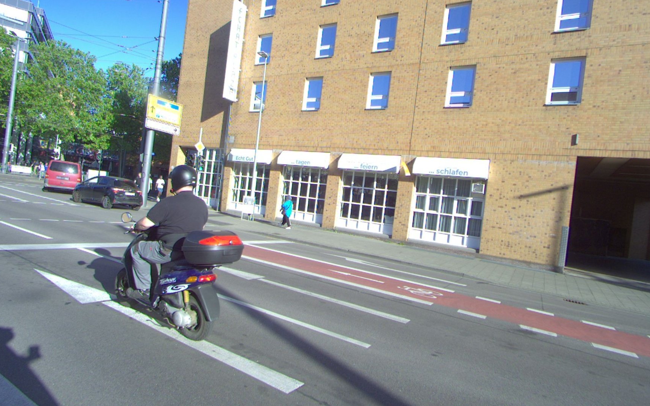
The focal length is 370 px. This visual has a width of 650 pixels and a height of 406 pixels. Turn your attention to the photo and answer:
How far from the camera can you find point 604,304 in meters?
9.82

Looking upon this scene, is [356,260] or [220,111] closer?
[356,260]

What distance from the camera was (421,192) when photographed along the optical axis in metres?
17.3

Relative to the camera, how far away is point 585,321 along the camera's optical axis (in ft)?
24.4

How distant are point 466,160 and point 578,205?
1722 cm

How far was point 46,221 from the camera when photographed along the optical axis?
35.7 feet

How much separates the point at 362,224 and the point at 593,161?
1001 centimetres

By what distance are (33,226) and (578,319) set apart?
42.1 ft

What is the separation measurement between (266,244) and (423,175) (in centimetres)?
837

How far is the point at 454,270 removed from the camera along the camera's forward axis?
39.2 feet

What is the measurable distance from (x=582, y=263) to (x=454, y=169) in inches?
321

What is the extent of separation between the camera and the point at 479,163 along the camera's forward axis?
15.7 meters

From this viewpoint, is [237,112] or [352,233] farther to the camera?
[237,112]

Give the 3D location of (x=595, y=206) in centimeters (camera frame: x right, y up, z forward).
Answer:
(1961, -21, 2730)

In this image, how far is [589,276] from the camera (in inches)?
547

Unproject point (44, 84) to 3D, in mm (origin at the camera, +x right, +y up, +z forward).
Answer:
(-40764, 16510, 53719)

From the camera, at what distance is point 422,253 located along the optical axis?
15.0 metres

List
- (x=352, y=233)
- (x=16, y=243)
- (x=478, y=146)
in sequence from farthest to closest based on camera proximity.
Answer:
(x=352, y=233) > (x=478, y=146) > (x=16, y=243)

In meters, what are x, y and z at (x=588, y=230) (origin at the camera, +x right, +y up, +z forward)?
(17.55, -1.74, 25.06)

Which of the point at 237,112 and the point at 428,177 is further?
the point at 237,112

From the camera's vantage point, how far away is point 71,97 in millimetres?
60693

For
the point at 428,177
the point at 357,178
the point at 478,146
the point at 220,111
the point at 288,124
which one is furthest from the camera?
the point at 220,111

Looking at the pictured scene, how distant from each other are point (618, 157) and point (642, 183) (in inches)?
327
